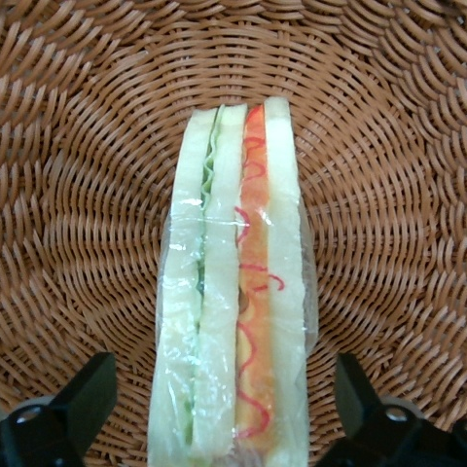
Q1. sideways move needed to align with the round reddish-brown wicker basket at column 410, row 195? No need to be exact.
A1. 9 cm to the right

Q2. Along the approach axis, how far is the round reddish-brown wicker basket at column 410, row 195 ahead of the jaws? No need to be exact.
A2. 4 cm

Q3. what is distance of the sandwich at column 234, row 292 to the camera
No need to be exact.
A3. 13 cm

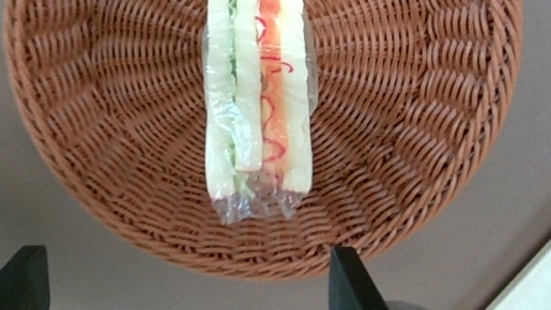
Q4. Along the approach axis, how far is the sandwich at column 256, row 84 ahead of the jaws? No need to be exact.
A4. 7 cm

